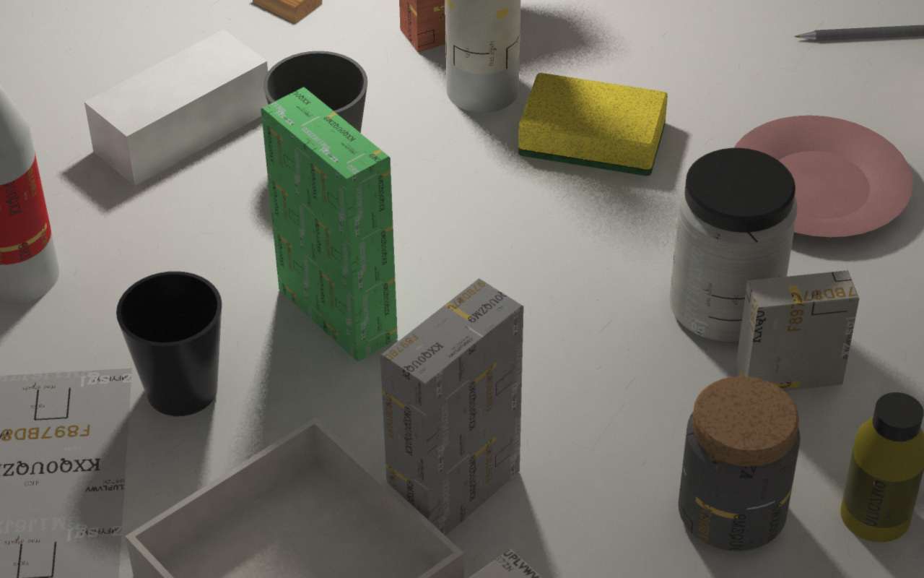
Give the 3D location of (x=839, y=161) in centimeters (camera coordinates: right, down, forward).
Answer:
(29.8, -10.1, 154.0)

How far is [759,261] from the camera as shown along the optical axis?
1.34 meters

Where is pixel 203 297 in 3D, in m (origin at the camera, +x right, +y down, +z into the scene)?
(-0.178, 0.006, 1.343)

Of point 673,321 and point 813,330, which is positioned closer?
point 813,330

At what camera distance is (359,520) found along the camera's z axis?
1287 millimetres

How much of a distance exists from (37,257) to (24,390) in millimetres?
104

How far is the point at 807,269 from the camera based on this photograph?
4.785ft

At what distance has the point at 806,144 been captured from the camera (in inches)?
61.03

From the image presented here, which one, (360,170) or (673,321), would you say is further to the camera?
(673,321)

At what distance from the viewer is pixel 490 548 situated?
127.4 centimetres

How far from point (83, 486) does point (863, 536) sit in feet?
1.71

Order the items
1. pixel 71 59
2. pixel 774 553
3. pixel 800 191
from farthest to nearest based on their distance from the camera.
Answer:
pixel 71 59 → pixel 800 191 → pixel 774 553

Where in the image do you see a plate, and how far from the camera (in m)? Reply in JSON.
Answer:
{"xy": [837, 173], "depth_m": 1.530}

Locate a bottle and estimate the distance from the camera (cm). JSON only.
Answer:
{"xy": [885, 470], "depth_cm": 122.7}

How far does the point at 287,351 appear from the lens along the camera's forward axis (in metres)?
1.40

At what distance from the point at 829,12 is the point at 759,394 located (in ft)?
1.83

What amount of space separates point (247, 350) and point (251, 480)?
0.14 m

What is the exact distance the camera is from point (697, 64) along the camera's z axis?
1634 millimetres

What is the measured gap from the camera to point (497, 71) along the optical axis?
5.130 ft
